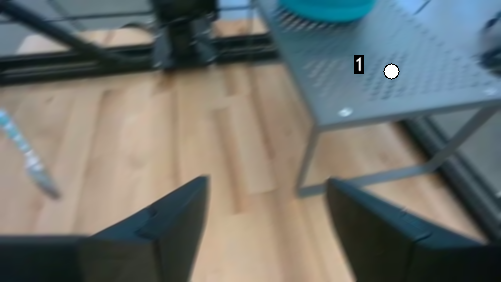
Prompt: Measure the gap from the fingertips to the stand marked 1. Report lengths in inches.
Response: 10.1 inches

